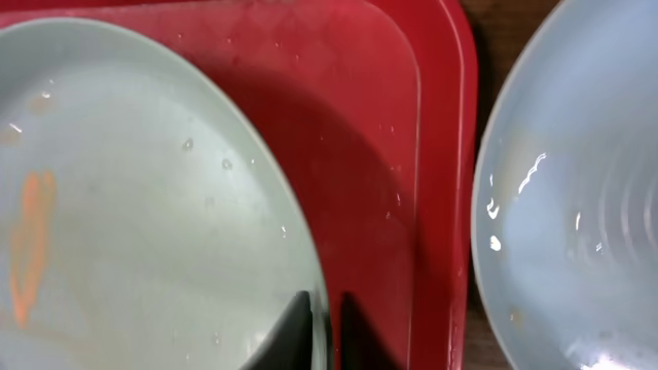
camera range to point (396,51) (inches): 4.7
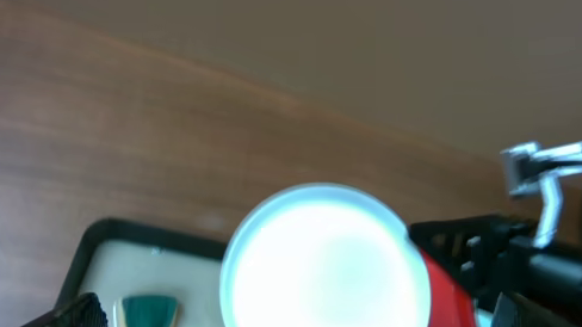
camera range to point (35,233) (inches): 15.3
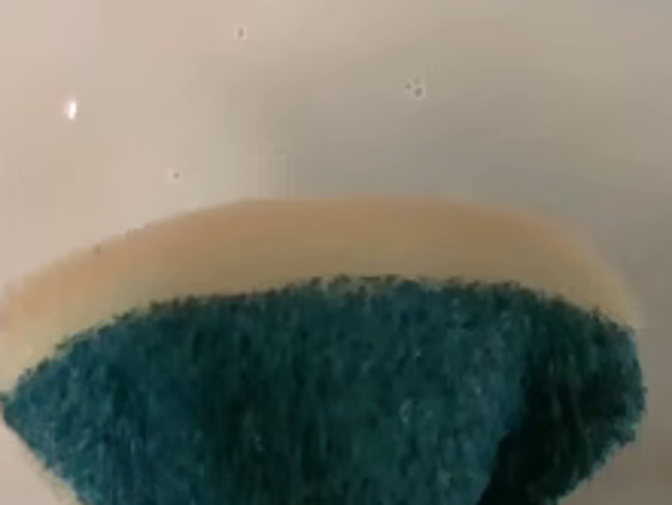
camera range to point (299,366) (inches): 3.2
